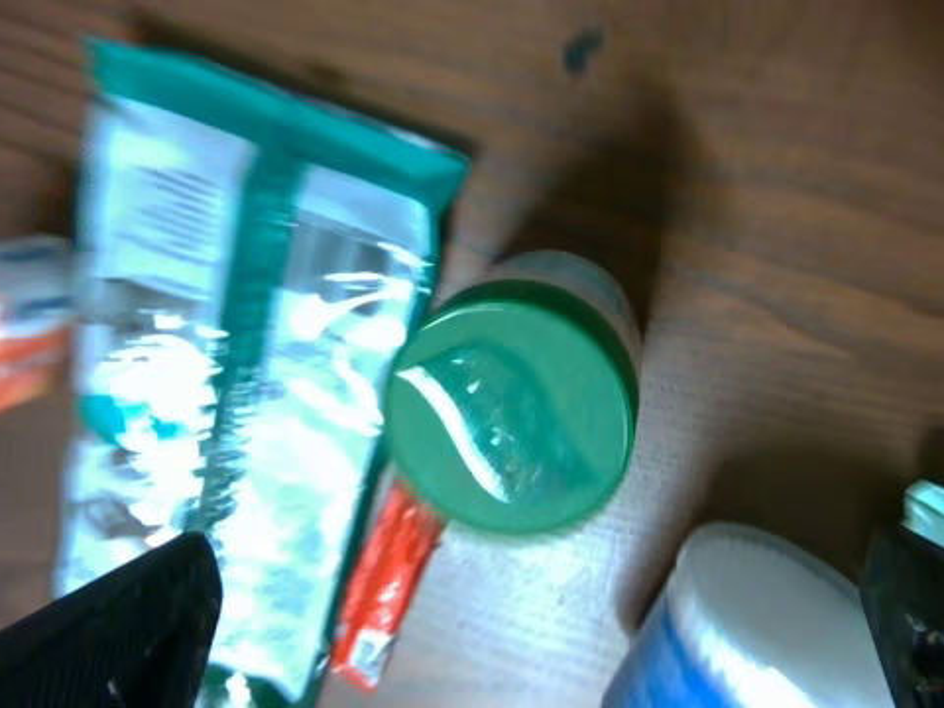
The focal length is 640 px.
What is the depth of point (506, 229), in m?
0.230
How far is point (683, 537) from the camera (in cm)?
25.2
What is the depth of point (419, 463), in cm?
16.1
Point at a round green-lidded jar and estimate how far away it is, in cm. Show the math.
Location: (516, 374)
Edge pixels: (386, 393), (638, 393)
Span in pixels = 638 - 386 = 252 px
Real span ~ 6.1 cm
Distance = focal length * real span / span in pixels = 640 * 6.1 / 252 = 15.5 cm
